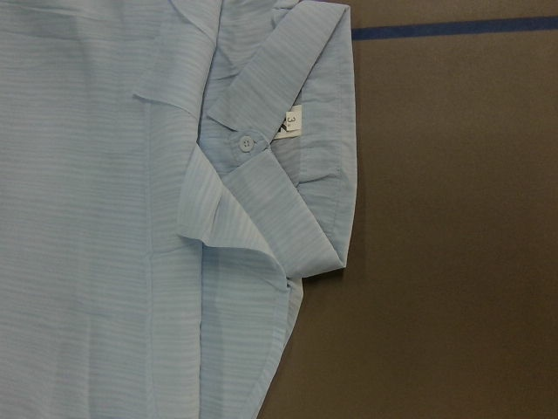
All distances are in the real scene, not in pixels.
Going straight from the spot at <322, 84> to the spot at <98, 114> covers 193 mm.
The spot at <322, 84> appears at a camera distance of 309 mm.
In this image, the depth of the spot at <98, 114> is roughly 347 mm.
